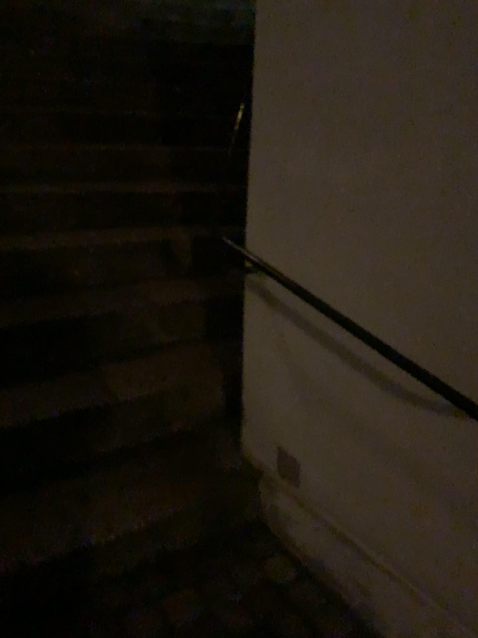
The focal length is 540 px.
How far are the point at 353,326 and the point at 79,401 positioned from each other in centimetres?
102

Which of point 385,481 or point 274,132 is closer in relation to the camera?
point 385,481

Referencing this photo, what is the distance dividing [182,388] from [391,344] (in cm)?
90

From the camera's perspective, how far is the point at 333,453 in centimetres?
139

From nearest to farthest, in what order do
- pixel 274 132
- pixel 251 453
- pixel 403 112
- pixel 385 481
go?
pixel 403 112
pixel 385 481
pixel 274 132
pixel 251 453

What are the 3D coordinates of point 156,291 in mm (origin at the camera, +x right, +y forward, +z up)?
(-333, 2203, 84)

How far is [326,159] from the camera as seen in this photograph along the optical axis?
1.25 m

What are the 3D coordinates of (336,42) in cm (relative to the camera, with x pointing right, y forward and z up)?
(21, 116, 58)

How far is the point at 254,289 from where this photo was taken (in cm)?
156

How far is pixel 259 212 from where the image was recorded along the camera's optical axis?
1482 millimetres

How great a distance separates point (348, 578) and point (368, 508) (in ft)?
0.75

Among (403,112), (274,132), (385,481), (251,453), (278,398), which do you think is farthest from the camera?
(251,453)

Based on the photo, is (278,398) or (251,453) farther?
(251,453)

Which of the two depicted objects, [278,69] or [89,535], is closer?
[278,69]

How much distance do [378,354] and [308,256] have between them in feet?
1.21

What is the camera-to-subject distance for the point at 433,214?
1040 millimetres

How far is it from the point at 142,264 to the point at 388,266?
1.38m

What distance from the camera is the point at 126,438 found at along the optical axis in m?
1.79

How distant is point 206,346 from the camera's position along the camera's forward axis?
2.15 meters

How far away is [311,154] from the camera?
1.28m

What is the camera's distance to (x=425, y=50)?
3.26ft

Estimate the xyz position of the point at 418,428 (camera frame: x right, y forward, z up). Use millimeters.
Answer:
(389, 1160, -251)

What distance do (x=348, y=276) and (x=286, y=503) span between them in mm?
721
